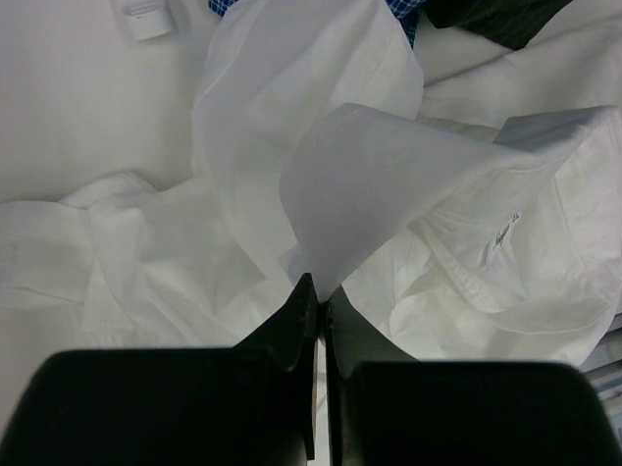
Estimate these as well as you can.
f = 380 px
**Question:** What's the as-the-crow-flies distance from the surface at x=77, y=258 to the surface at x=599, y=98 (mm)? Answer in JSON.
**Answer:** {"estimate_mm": 401}

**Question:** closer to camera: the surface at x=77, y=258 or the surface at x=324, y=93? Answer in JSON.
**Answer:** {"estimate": "surface at x=324, y=93"}

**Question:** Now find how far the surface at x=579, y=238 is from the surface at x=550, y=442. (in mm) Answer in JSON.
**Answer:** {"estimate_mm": 272}

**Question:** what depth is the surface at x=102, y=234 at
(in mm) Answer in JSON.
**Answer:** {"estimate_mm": 219}

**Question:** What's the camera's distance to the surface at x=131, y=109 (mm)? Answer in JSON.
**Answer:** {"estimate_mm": 265}

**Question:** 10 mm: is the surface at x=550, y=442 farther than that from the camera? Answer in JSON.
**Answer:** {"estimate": true}

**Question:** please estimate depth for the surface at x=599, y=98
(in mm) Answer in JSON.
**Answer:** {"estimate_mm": 292}

